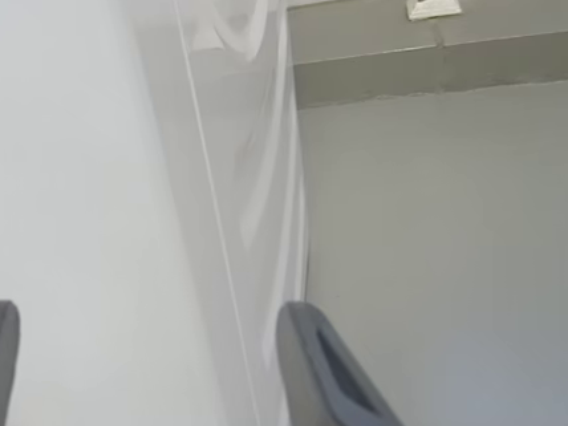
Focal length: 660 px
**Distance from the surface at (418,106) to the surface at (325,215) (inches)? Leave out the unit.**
9.8

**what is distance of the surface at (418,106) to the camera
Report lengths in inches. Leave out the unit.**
37.0

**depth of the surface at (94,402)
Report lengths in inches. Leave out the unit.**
11.5

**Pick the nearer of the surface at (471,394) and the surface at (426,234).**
surface at (471,394)

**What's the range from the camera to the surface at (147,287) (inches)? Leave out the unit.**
9.6

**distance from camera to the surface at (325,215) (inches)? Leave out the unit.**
31.0

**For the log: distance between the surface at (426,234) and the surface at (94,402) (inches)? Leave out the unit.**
20.3

